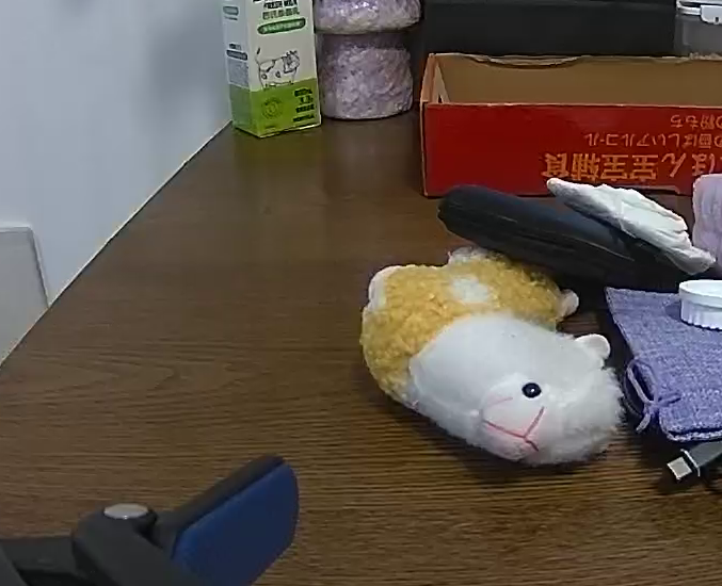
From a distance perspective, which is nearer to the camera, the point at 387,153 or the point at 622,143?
the point at 622,143

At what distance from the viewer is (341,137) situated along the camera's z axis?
2.477ft

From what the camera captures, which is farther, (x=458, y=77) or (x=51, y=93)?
(x=51, y=93)

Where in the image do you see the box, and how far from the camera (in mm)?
[620, 139], 542 mm

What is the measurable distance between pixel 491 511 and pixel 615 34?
59.7cm

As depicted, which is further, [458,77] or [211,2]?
[211,2]

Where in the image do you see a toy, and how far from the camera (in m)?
[485, 361], 0.290 m

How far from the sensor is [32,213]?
1.047m

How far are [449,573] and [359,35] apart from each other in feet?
2.052

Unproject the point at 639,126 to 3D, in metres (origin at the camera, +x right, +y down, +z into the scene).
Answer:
(0.196, -0.120, 0.536)

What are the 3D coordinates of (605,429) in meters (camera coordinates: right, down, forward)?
(0.089, 0.051, 0.282)

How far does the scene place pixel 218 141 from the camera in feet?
2.529

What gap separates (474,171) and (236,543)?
476mm

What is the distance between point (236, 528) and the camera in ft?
0.394

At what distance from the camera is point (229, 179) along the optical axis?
0.662m

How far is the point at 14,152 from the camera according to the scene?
3.316 feet

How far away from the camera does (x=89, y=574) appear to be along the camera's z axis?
90 millimetres

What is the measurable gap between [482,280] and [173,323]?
0.619 ft

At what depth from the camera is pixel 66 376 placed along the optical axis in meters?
0.394
